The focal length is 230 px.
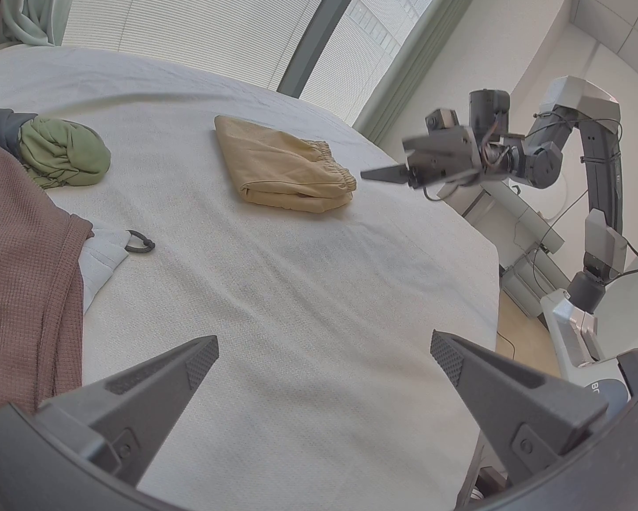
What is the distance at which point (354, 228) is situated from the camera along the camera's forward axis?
1.302 ft

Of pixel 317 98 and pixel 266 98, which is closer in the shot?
pixel 266 98

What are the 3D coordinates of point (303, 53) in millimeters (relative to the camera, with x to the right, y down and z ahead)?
(-101, -1248, 1082)

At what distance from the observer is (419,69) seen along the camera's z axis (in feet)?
4.80

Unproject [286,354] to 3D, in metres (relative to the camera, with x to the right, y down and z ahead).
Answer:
(-0.028, 0.085, 0.190)

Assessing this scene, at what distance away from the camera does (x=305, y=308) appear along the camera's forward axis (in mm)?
234

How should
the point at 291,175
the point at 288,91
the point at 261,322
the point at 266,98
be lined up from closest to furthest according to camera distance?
the point at 261,322, the point at 291,175, the point at 266,98, the point at 288,91

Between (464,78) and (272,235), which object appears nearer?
(272,235)

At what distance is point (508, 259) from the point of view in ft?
6.88

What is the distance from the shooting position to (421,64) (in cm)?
141.7

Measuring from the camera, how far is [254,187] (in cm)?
28.5

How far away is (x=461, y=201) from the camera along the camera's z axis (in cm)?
223.3

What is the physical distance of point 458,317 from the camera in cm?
36.7

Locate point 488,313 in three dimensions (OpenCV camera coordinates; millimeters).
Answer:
(388, 145, 448)

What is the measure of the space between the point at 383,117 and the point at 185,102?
178.5cm

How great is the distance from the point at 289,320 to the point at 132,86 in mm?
620

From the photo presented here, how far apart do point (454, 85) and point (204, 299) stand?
2320 millimetres

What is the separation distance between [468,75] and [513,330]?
2.16 meters

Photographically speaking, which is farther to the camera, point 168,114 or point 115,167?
point 168,114

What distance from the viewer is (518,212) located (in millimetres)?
1772

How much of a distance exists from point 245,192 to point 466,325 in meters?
0.43

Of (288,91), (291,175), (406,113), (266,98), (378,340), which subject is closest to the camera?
(378,340)

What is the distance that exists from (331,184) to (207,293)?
0.866ft
